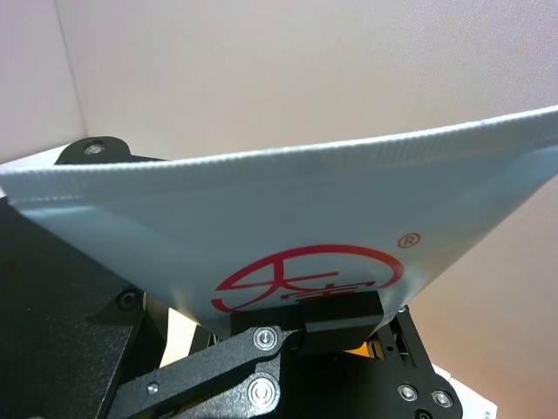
> Depth comparison between the spot at pixel (x=208, y=187) and the spot at pixel (x=71, y=13): which is farther?
[A] the spot at pixel (x=71, y=13)
[B] the spot at pixel (x=208, y=187)
A
> Guess how far the spot at pixel (x=300, y=107) is from the lens.
[A] 0.333 m
[B] 0.646 m
A
> What distance separates the tube at (x=287, y=236) from the spot at pixel (x=69, y=61)?
[A] 0.320 m
[B] 0.219 m
[C] 0.683 m
[D] 0.467 m
C
> Is the tube at (x=287, y=236) or the spot at pixel (x=545, y=265) the nearer one?
[A] the spot at pixel (x=545, y=265)
[B] the tube at (x=287, y=236)
B
> What is the direct line distance between the spot at pixel (x=273, y=19) and the spot at pixel (x=208, y=187)?
[A] 0.311 m
[B] 0.176 m
A
> Camera distance of the spot at pixel (x=273, y=19)?
[A] 0.155 m
[B] 0.308 m
[C] 0.078 m
[D] 0.039 m
B
> What depth would a depth sensor at the camera report for the spot at pixel (x=69, y=61)?
[A] 0.578 m
[B] 0.278 m
A
> Tell me how far into the scene the spot at pixel (x=370, y=301) sits, measured from the camera.
[A] 0.088 m
[B] 0.042 m
A
